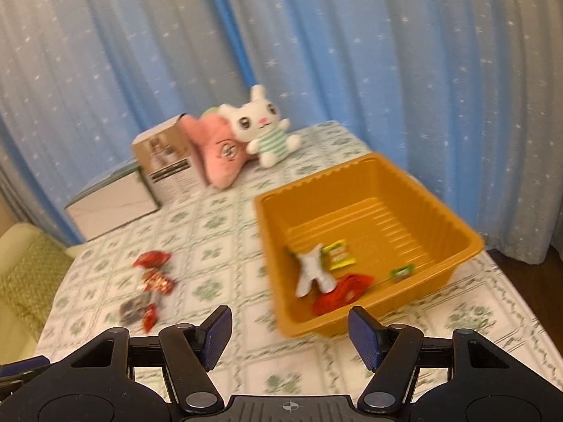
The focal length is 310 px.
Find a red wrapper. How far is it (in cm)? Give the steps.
Position in the image: (341, 293)
Opposite edges: (315, 315), (366, 275)
Apparent size = sqrt((366 - 315)^2 + (315 - 275)^2) = 65 px
Real size ≈ 7.5 cm
Distance from the camera = focal length * real size / apparent size = 310 * 7.5 / 65 = 35.8 cm
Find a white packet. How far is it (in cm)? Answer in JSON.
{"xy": [311, 271], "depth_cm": 36.2}
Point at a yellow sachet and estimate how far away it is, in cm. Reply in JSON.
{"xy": [339, 255], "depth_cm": 39.3}
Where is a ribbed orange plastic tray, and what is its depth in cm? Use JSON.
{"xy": [444, 218], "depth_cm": 30.9}
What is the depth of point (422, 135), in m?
0.874
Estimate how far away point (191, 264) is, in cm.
50.8
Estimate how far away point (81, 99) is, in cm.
85.7
